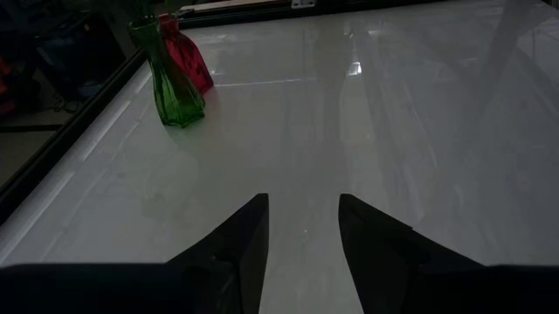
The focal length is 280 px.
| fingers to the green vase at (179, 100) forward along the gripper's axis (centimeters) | 27.5 |
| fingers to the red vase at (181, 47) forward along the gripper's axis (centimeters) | 30.8 |
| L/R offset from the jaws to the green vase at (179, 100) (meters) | left 0.144 |
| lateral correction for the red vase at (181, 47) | left |
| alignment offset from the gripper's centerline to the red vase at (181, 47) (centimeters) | left 14.5, up 6.8 |
